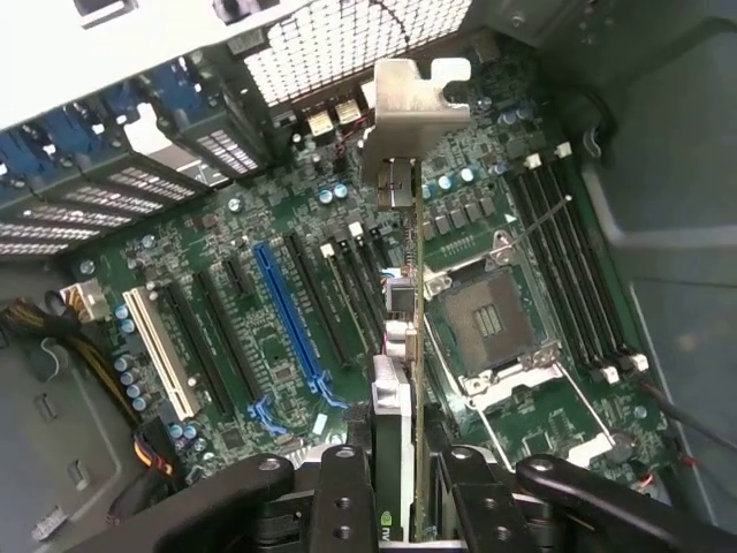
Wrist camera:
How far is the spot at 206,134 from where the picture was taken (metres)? It's 0.188 metres away.
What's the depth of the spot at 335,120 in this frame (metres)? Close to 0.276 metres.
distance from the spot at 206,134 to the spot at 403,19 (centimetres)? The distance is about 10.4 centimetres.
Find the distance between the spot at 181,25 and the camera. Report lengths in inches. Its depth is about 5.2 inches.
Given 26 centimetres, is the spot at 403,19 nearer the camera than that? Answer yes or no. yes
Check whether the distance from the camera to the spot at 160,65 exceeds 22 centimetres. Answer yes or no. no
